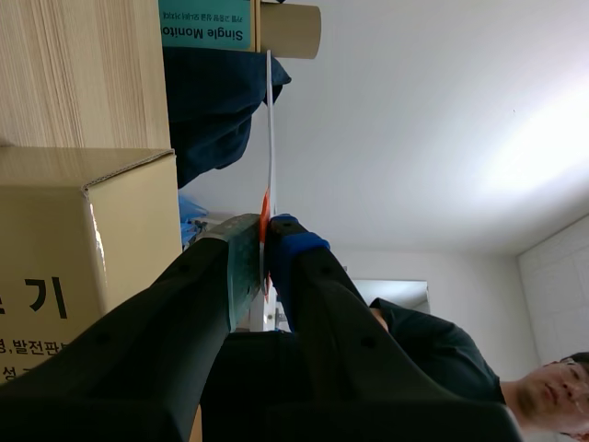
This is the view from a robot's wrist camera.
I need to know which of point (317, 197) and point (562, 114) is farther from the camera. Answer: Point (317, 197) is further.
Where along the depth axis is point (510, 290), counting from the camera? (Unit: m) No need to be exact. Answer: About 2.3 metres from the camera.
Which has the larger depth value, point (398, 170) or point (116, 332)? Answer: Point (398, 170) is further.
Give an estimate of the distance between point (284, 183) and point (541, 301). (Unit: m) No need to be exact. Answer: Around 1.7 metres.
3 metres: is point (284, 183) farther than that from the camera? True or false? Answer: false
